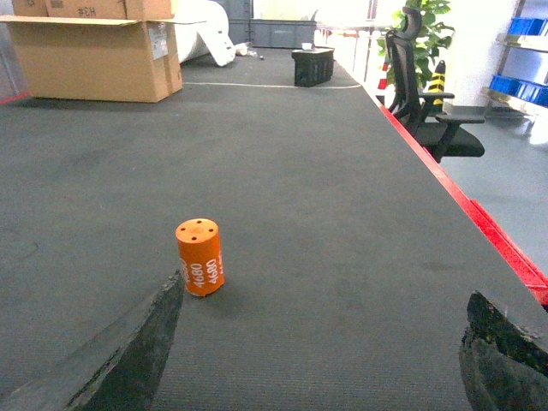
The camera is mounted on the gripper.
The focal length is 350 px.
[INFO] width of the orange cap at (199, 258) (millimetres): 42
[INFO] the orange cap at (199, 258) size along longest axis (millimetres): 88
